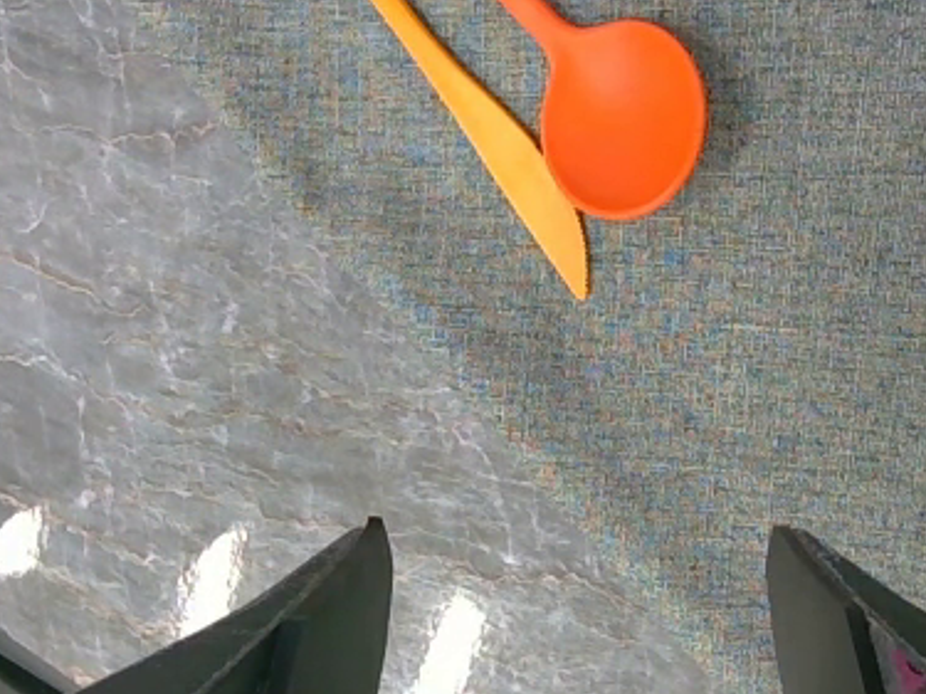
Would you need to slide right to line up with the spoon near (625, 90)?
yes
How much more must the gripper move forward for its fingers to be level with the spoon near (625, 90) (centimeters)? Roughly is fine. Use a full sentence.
Along the gripper's pointing direction, the spoon near (625, 90) lies ahead of the fingertips by 11 centimeters.
